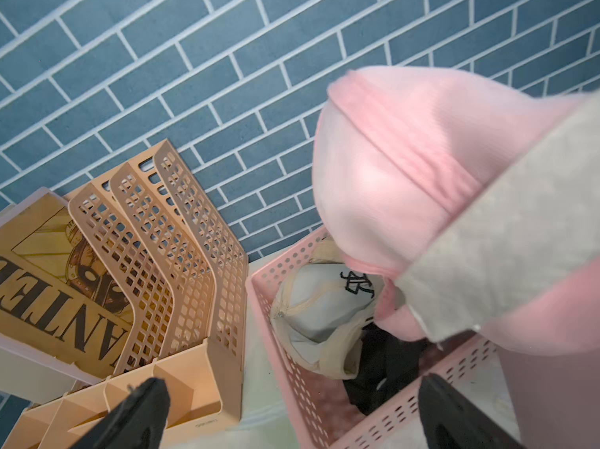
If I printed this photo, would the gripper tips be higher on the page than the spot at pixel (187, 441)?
yes
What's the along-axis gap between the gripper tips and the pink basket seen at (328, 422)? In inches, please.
4.6
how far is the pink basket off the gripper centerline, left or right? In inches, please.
1.7 to the right
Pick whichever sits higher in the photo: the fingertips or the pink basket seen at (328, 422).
the fingertips
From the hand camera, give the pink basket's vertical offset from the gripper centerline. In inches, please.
9.2 down
